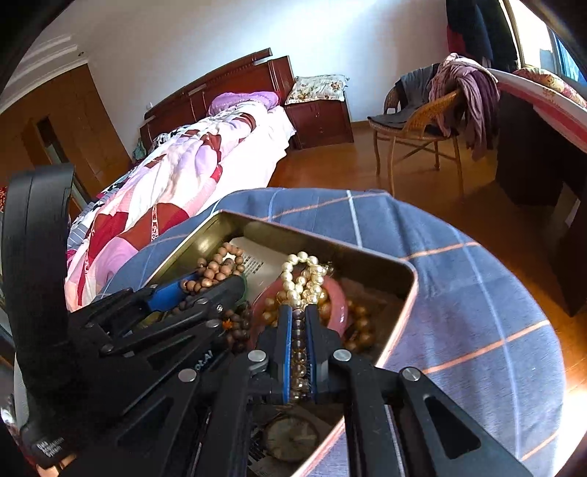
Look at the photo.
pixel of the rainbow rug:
no rainbow rug in view
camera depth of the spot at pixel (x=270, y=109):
1.51 meters
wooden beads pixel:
(x=220, y=268)
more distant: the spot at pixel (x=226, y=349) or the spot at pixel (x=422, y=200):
the spot at pixel (x=422, y=200)
